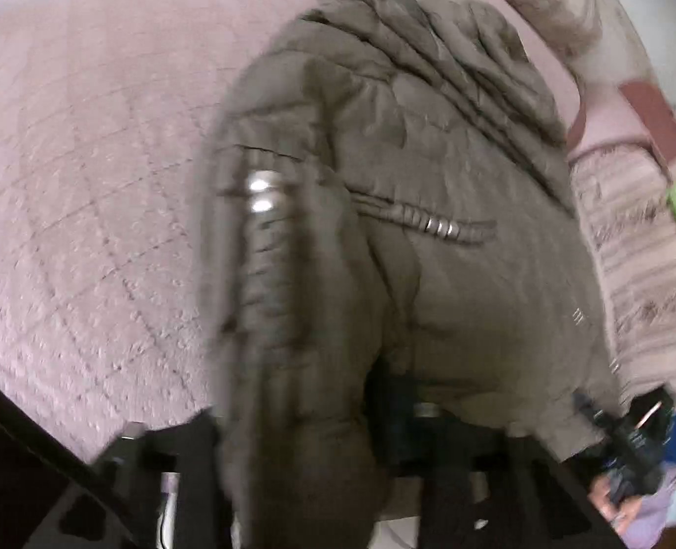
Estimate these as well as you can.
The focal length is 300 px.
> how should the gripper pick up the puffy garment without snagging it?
Pinch a thick fold of the padded fabric, keep clear of the metal studs, and lift slowly.
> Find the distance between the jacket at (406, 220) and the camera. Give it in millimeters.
148 mm.
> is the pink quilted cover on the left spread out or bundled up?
spread out
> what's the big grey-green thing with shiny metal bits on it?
a padded jacket
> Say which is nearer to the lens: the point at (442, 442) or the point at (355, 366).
The point at (442, 442).
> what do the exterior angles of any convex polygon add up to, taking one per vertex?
They always add up to 360 degrees.
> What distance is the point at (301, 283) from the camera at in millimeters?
90 mm.
